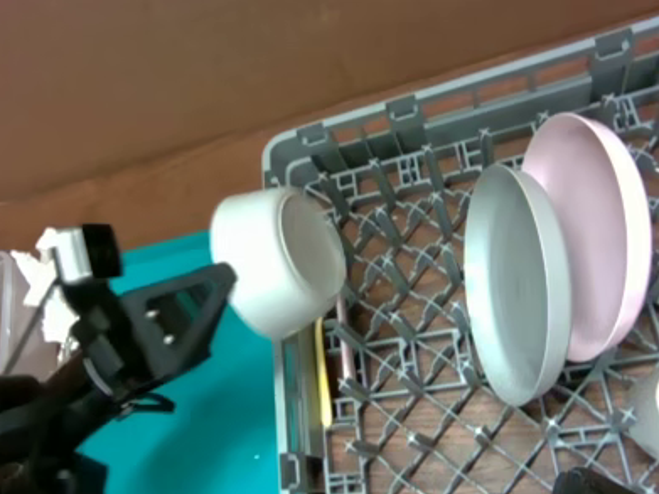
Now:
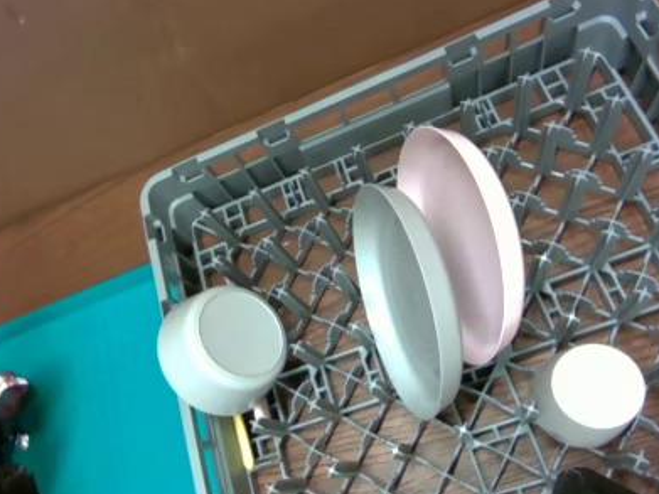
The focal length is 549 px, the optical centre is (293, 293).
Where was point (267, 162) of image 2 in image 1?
[388, 136]
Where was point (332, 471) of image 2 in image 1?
[412, 439]
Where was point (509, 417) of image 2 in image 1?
[599, 423]
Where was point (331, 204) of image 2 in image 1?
[445, 186]
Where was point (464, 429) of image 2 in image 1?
[553, 422]
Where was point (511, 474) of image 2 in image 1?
hidden
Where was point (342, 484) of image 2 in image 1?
[415, 458]
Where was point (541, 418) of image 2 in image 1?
[636, 428]
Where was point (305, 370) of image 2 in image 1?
[396, 342]
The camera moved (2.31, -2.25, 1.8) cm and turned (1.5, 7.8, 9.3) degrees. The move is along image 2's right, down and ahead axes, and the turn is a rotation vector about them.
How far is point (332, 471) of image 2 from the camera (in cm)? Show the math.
In image 1: (412, 439)
Lens distortion: small
Without the rotation = (412, 439) rotated by (-1.5, -7.8, -9.3) degrees = (359, 436)
Disparity in y = 436 - 471 = -35 px
Pixels from centre = 436 - 293 = 143 px
Depth = (focal length · move down - pixels from centre · move ahead) / disparity = (549 · (-2.25) - 143 · 1.8) / (-35) = (-1235.25 - 257.4) / (-35) = -1492.65 / (-35) = 42.6 cm
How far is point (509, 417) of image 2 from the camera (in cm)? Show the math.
In image 1: (599, 423)
Lens distortion: small
Without the rotation = (599, 423) rotated by (-1.5, -7.8, -9.3) degrees = (526, 387)
Disparity in y = 387 - 417 = -30 px
Pixels from centre = 387 - 293 = 94 px
Depth = (focal length · move down - pixels from centre · move ahead) / disparity = (549 · (-2.25) - 94 · 1.8) / (-30) = (-1235.25 - 169.2) / (-30) = -1404.45 / (-30) = 46.8 cm
